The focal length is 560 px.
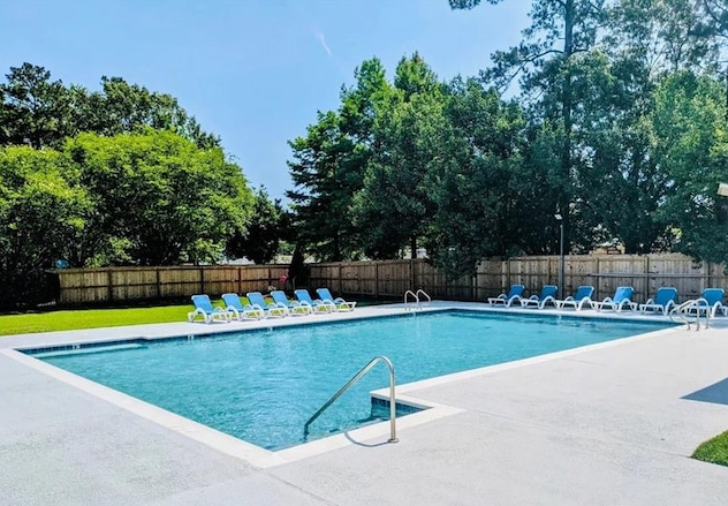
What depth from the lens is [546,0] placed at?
2343 cm

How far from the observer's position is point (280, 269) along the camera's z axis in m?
29.6

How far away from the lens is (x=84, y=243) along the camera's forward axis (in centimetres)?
2507

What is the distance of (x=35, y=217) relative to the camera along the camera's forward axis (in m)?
21.3

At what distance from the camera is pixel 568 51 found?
22400 millimetres

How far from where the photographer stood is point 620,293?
17.0 m

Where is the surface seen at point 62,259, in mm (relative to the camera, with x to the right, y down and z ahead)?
(-13591, 312, 25300)

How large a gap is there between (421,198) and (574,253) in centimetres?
656

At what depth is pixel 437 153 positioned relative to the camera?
2248 centimetres

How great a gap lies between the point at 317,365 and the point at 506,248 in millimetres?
12592

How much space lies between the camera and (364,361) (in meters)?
11.3

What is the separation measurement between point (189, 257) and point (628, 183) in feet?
71.2

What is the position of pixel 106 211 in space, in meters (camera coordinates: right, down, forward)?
(-11.38, -1.83, 24.79)

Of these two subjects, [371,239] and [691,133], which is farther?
[371,239]

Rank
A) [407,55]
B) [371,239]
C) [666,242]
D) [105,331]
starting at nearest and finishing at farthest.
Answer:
[105,331] < [666,242] < [371,239] < [407,55]

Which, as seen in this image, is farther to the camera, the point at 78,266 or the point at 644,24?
the point at 78,266

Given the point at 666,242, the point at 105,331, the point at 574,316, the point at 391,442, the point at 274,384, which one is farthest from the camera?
the point at 666,242

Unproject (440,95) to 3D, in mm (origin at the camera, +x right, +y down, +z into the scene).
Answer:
(3897, -8029, 28579)

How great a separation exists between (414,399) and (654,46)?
2175 cm

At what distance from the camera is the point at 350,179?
2808 centimetres

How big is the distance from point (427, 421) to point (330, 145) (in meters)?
25.4

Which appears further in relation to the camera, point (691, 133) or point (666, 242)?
point (666, 242)

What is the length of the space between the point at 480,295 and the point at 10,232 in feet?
60.3
